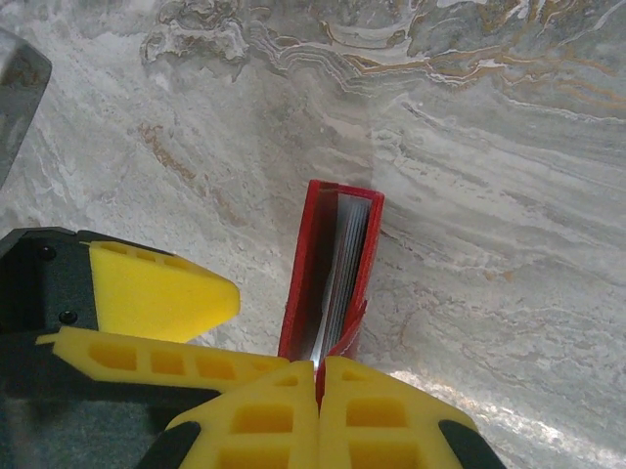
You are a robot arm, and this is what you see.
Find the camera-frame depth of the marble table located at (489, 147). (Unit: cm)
About 16.4 cm
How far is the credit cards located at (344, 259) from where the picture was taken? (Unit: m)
About 0.180 m
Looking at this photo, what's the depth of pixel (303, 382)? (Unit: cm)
About 7.9 cm
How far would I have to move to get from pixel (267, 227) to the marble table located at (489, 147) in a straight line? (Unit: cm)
About 12.5 cm
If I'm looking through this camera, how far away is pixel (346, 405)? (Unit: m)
About 0.070 m
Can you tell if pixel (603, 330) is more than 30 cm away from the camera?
No
